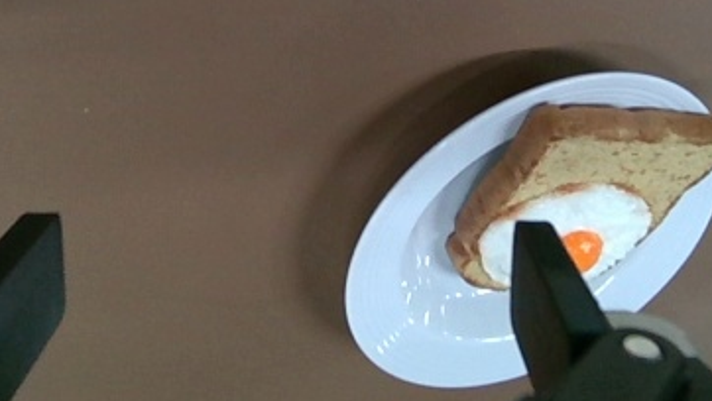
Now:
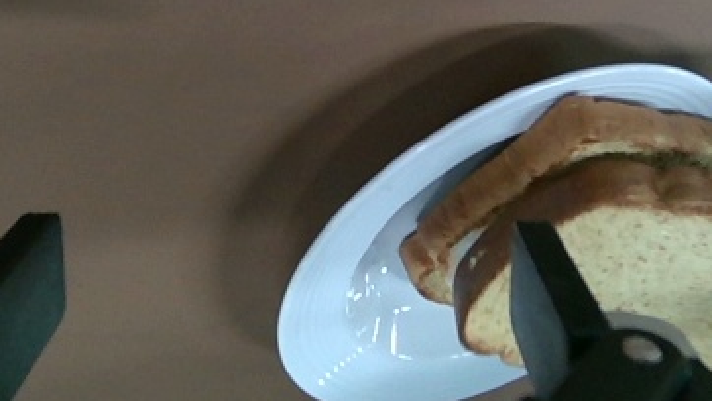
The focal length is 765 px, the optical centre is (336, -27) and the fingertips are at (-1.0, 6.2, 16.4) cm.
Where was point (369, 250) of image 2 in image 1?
[410, 244]
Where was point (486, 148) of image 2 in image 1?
[492, 154]
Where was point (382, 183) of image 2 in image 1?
[405, 187]
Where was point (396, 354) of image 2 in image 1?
[449, 336]
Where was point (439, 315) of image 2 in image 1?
[484, 300]
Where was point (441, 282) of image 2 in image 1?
[480, 270]
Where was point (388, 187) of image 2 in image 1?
[411, 190]
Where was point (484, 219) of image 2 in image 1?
[499, 212]
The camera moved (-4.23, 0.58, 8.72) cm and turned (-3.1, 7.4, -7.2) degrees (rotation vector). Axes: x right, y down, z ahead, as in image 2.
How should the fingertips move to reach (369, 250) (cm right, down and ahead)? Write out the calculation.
In image 1: (410, 244)
Lens distortion: small
Without the rotation = (410, 244) rotated by (3.1, -7.4, 7.2) degrees = (279, 199)
Parallax in x = 279 - 369 = -90 px
Pixels from centre = 279 - 336 = -57 px
Depth = (focal length × move right - pixels from centre × move ahead) / parallax = (765 × (-4.23) - (-57) × 8.72) / (-90) = (-3235.95 - (-497.04)) / (-90) = -2738.91 / (-90) = 30.4 cm
Right of the camera = (x - centre x) × depth / focal length = (369 - 336) × 30.4 / 765 = 1.3 cm
Down from the camera = (y - centre y) × depth / focal length = (250 - (-27)) × 30.4 / 765 = 11.0 cm
Offset = (right, down, depth) - fingertips = (1.3, 11.0, 30.4) - (-1.0, 6.2, 16.4) = (2.3, 4.8, 14.0) cm
If I closed now, would that point be between the fingertips? no
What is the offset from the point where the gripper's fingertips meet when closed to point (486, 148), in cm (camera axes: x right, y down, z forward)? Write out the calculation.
In image 1: (492, 154)
Lens distortion: small
Without the rotation = (492, 154) rotated by (3.1, -7.4, 7.2) degrees = (370, 120)
Parallax in x = 370 - 486 = -116 px
Pixels from centre = 370 - 336 = 34 px
Depth = (focal length × move right - pixels from centre × move ahead) / parallax = (765 × (-4.23) - 34 × 8.72) / (-116) = (-3235.95 - 296.48) / (-116) = -3532.43 / (-116) = 30.5 cm
Right of the camera = (x - centre x) × depth / focal length = (486 - 336) × 30.5 / 765 = 6.0 cm
Down from the camera = (y - centre y) × depth / focal length = (148 - (-27)) × 30.5 / 765 = 7.0 cm
Offset = (right, down, depth) - fingertips = (6.0, 7.0, 30.5) - (-1.0, 6.2, 16.4) = (7.0, 0.8, 14.1) cm
If I closed now, would that point be between the fingertips? no
